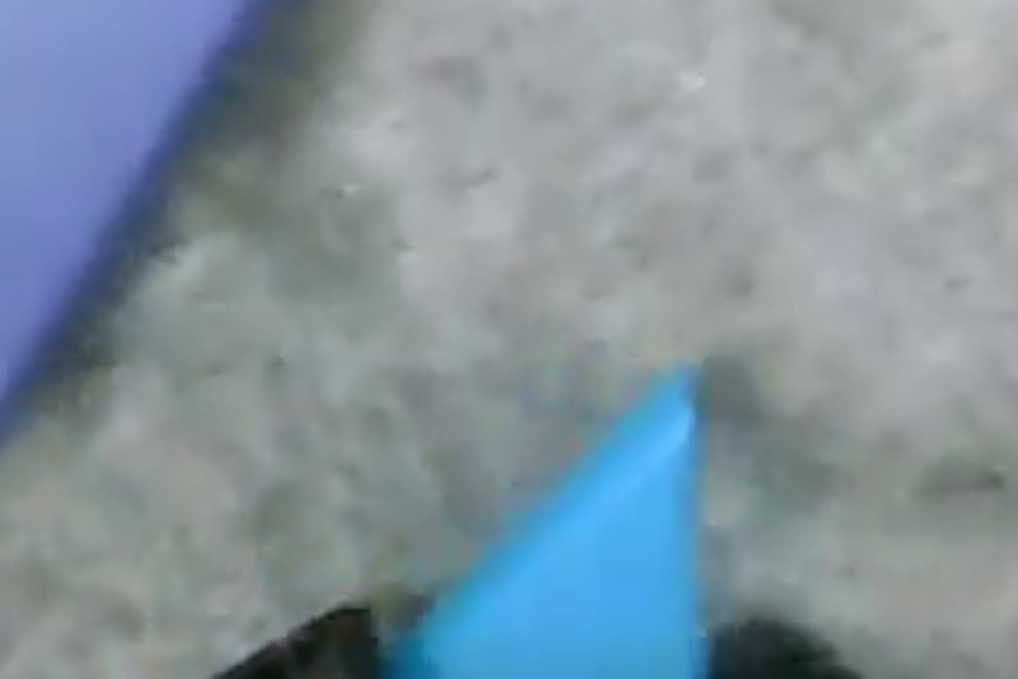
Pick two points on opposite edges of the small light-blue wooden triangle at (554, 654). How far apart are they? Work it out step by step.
Real size ≈ 2.3 cm
Edges: (388, 659), (703, 650)
Size in pixels = √((703 − 388)² + (659 − 650)²) = 315 px
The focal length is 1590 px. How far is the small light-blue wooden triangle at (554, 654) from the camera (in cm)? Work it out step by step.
Depth = focal length × real size ÷ size in pixels = 1590 × 2.3 ÷ 315 = 11.6 cm
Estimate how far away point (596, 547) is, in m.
0.107
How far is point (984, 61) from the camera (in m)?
0.101
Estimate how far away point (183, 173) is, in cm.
10.8
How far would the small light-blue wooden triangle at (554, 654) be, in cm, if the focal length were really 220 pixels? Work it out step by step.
Depth = focal length × real size ÷ size in pixels = 220 × 2.3 ÷ 315 = 1.6 cm
